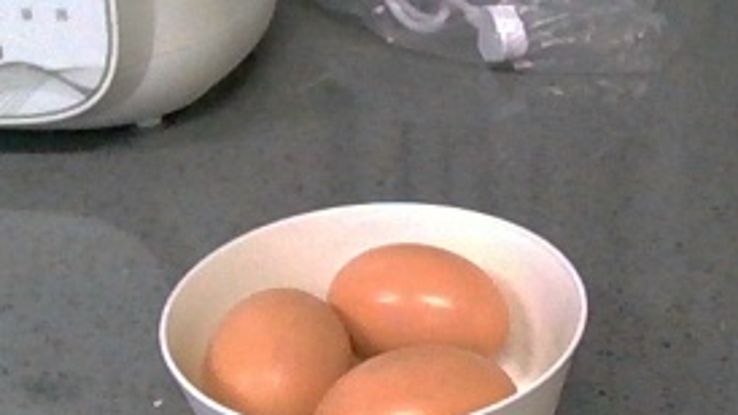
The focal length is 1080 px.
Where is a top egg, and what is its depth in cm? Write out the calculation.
Pixel: (408, 292)
Edges: (327, 297), (504, 301)
Size in pixels = √((504 - 327)² + (301 - 297)²) = 177 px
Actual size ≈ 5.3 cm
Depth = focal length · actual size / size in pixels = 1080 · 5.3 / 177 = 32.3 cm
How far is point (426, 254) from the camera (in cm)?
32.7
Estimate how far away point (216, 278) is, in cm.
31.5
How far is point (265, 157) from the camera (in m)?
0.492
